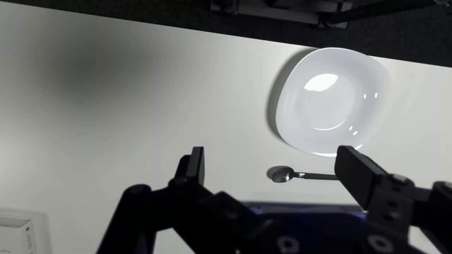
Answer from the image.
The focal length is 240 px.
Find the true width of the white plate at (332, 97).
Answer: 0.207m
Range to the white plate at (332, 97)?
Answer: 0.500m
